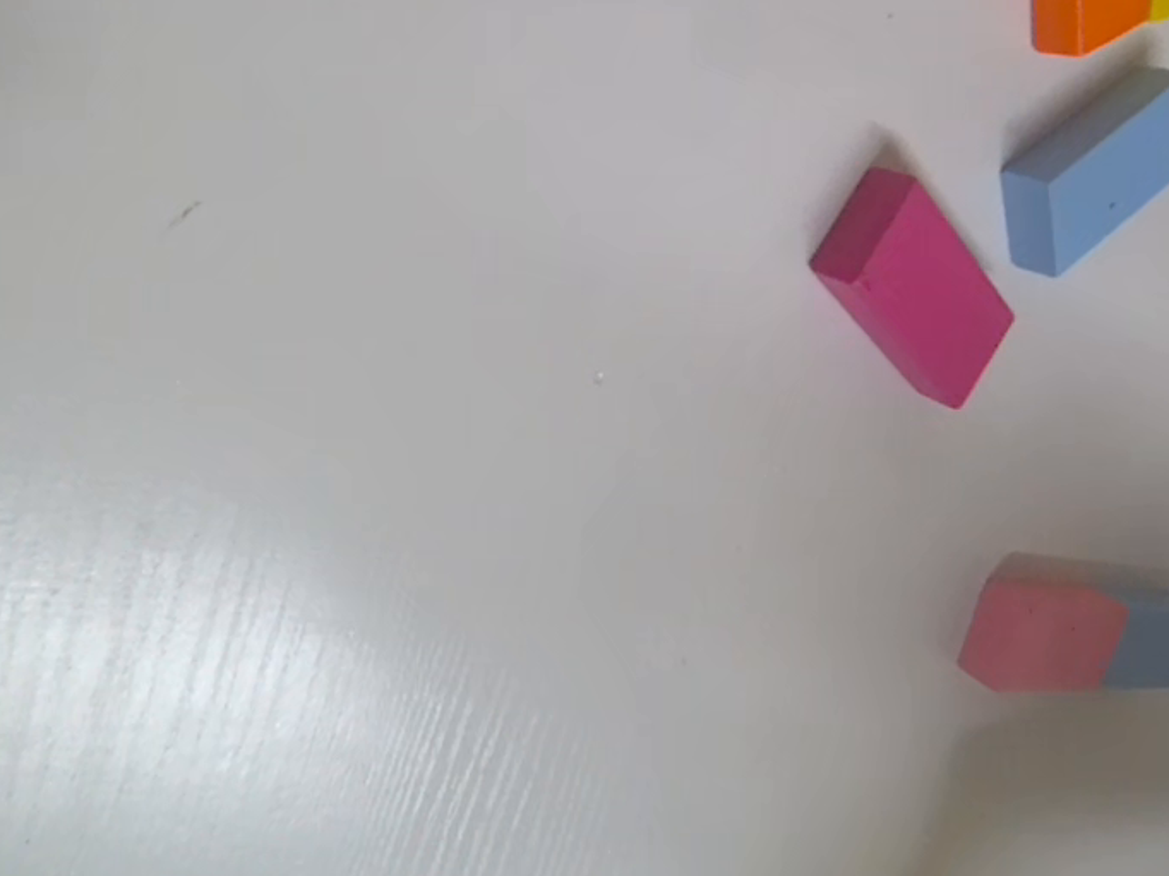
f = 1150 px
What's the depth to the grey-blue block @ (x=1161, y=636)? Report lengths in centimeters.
39.0
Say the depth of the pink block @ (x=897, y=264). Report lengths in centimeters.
27.1
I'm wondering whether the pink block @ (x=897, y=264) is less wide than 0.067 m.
yes
